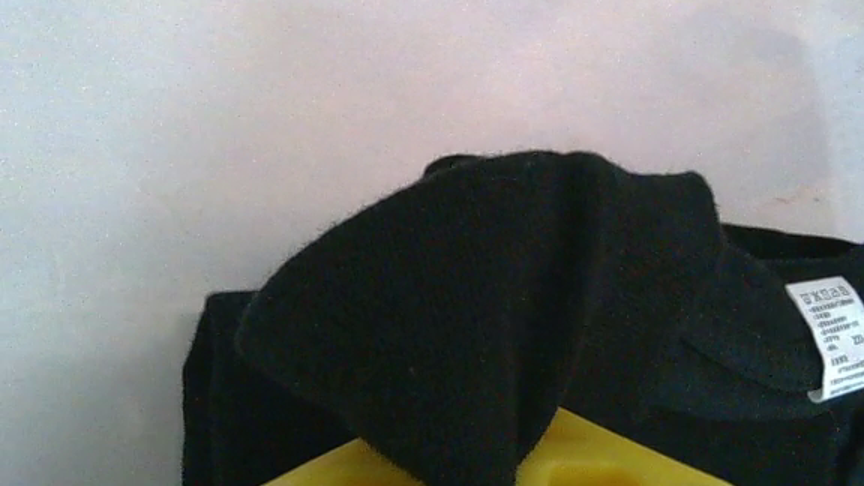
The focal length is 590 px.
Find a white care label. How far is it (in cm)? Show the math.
Location: (831, 306)
Opposite edges: (827, 277), (851, 392)
Span in pixels = √((851 − 827)² + (392 − 277)²) = 117 px
Actual span ≈ 2.8 cm
Distance from the camera = focal length × actual span ÷ span in pixels = 590 × 2.8 ÷ 117 = 14.1 cm
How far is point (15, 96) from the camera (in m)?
0.12
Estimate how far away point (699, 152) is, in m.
0.27
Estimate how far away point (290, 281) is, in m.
0.07
